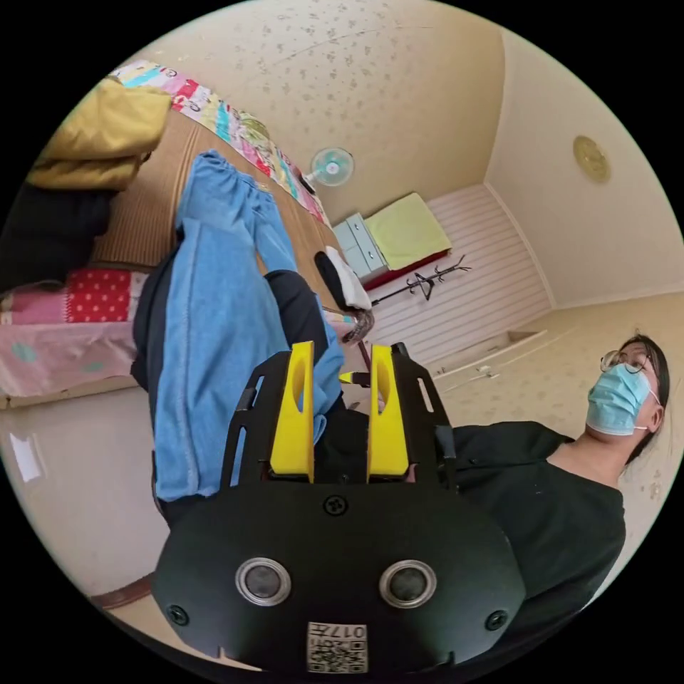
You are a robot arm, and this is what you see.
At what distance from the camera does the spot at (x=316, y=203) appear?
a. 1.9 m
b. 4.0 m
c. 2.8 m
a
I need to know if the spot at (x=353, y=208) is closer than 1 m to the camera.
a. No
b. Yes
a
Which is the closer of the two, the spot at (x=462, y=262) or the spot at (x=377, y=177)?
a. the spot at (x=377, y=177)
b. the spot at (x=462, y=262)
a
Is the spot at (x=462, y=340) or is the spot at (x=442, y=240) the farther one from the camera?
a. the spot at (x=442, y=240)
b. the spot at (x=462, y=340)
b
